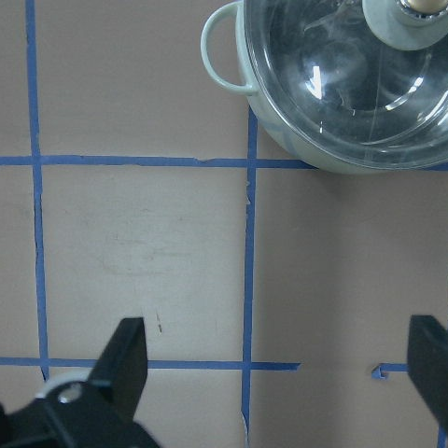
Across and up/down, how far is the lid from where the TCP is pointing? Measure in m. Leave out the unit. Use signs: + is right and up. (0.109, 0.095)
In gripper-forward terms, how far away is the lid from the tips? Measure in m. Leave out the unit. 0.285
